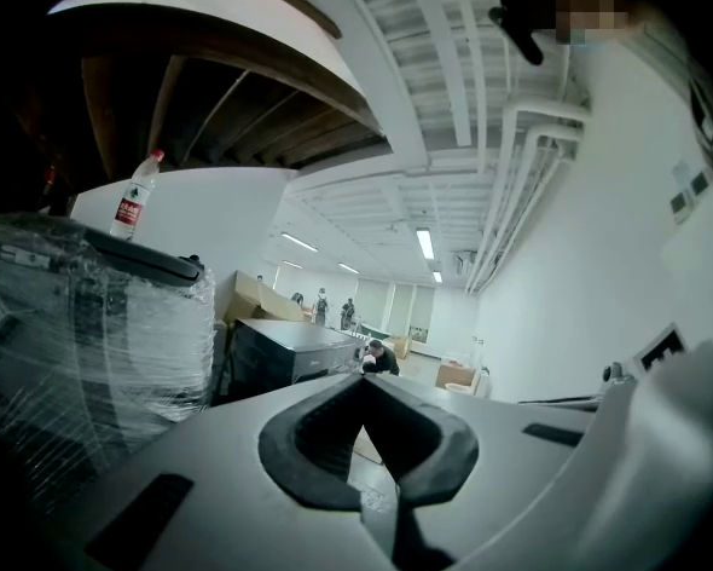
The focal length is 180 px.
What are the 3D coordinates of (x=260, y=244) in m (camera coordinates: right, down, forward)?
(-1.063, -0.449, 1.854)

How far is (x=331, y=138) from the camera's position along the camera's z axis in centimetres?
127.1

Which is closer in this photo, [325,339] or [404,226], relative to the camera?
[325,339]

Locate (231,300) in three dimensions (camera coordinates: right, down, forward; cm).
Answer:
(-116.1, 14.0, 149.4)

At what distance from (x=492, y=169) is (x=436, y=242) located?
6.624 ft

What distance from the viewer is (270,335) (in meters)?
0.727

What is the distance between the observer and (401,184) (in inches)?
78.80

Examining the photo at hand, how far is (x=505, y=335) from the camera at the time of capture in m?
2.055

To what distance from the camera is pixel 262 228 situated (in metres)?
1.829

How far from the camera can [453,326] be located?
5151 millimetres

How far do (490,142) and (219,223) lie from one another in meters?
2.330

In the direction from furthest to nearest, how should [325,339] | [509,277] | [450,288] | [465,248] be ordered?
1. [450,288]
2. [465,248]
3. [509,277]
4. [325,339]

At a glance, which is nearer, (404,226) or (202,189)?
(202,189)

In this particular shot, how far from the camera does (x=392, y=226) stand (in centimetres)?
254.5

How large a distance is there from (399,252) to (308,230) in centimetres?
225.0

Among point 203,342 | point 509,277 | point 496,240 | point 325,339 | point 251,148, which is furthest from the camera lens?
point 509,277

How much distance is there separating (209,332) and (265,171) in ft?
6.258

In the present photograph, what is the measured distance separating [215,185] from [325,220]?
2.353 meters

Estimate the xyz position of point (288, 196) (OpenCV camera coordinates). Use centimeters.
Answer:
(-98.4, -128.2, 238.0)

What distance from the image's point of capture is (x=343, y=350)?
86.4 centimetres

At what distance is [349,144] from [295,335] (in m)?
1.738

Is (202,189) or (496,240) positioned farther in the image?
(496,240)

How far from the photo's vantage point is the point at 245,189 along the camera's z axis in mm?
1513
